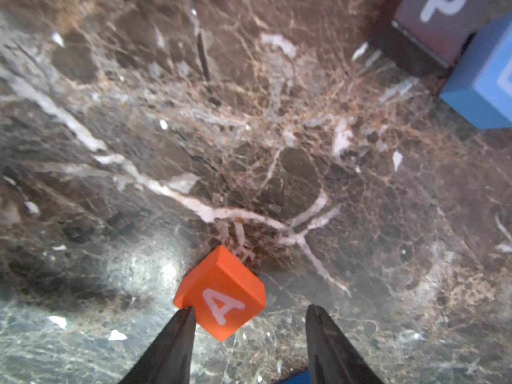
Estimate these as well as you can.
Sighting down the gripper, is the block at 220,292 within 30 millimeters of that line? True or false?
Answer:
True
